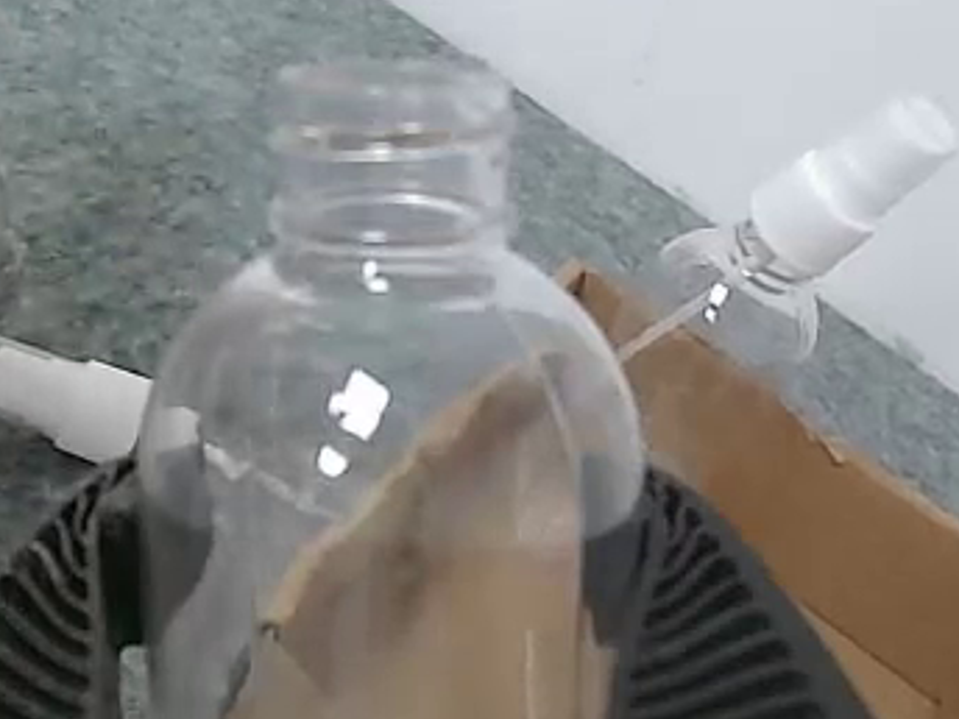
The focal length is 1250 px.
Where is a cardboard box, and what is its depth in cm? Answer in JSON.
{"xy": [952, 639], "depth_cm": 32.7}
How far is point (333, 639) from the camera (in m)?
0.110
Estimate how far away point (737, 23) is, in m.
0.449
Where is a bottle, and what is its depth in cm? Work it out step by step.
Position in the image: (394, 452)
Endpoints: (140, 479), (642, 479)
Apparent size = 642 − 140 = 502 px
Physical size ≈ 4.8 cm
Depth = focal length × physical size / apparent size = 1250 × 4.8 / 502 = 12.0 cm
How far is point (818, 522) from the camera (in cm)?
33.1
